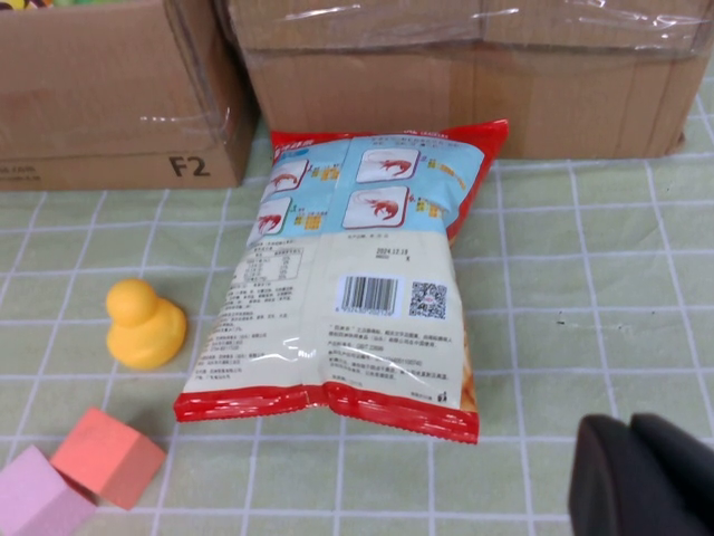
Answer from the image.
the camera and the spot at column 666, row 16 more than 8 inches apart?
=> Yes.
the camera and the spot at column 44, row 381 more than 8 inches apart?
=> Yes.
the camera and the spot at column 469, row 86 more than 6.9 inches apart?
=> Yes.
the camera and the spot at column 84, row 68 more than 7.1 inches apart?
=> Yes.
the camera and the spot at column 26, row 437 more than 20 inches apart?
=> No.
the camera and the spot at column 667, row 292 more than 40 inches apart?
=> No.
